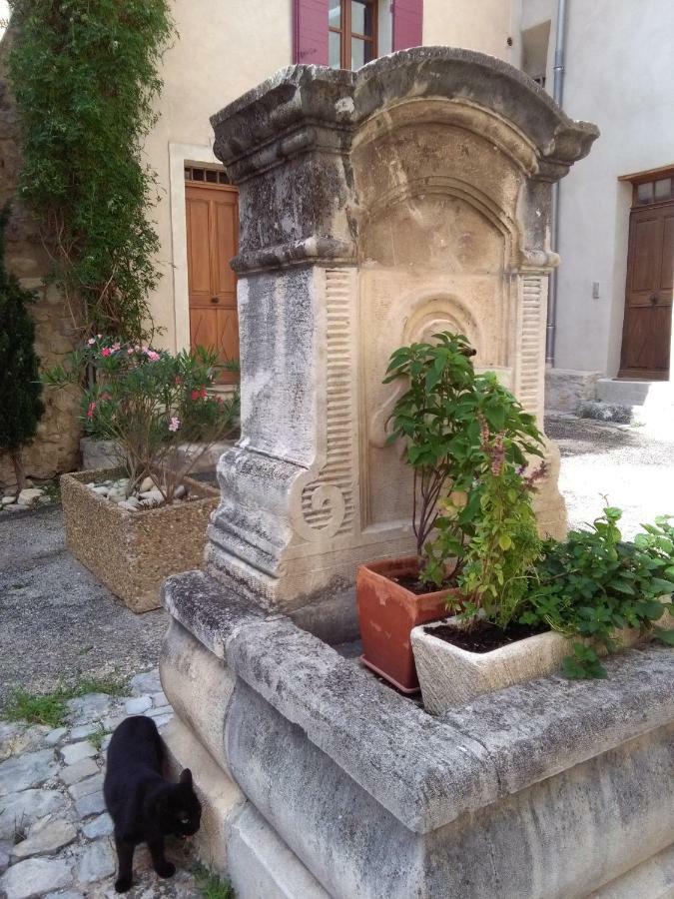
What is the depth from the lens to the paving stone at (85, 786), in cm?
238.9
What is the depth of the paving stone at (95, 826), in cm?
220.7
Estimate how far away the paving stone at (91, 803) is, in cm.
230.7
